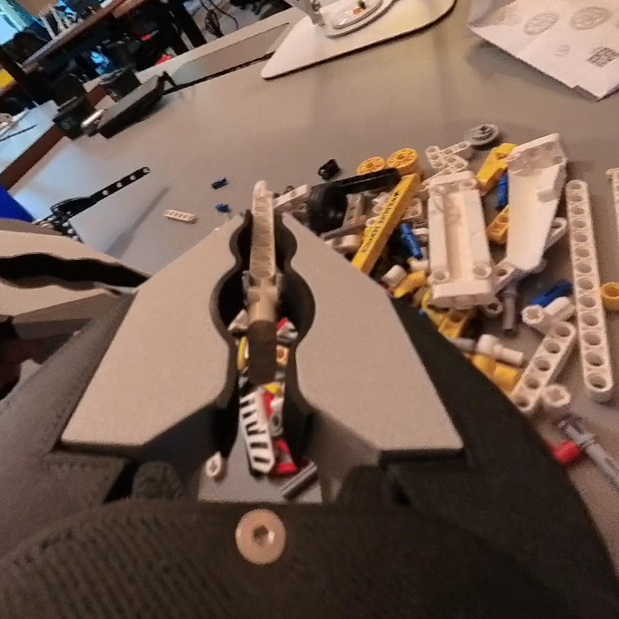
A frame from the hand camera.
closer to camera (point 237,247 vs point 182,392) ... point 182,392
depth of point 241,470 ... 0.197 metres
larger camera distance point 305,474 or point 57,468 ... point 305,474
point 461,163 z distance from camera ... 0.237 metres
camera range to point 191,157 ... 0.429 metres
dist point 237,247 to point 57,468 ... 0.067 metres
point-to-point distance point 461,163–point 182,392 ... 0.221 metres
